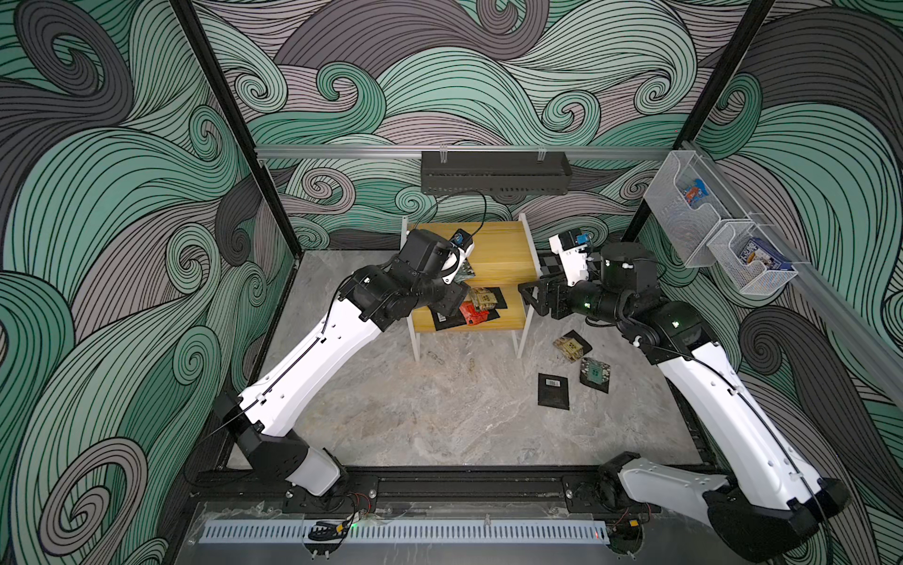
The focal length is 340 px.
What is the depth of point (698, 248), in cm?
77.8
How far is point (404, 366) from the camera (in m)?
0.954
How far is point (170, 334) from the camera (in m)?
0.699
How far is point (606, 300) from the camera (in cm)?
52.2
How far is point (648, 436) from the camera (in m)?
0.829
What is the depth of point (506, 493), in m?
0.764
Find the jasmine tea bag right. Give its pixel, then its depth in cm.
(595, 374), 92.9 cm
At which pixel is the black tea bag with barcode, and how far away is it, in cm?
(553, 390), 90.5 cm
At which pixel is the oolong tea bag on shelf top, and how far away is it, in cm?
(569, 348), 97.6 cm
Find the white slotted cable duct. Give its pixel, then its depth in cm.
(510, 529), 71.0 cm
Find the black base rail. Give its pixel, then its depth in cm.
(466, 491), 75.9 cm
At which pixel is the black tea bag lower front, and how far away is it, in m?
(459, 319), 0.852 m
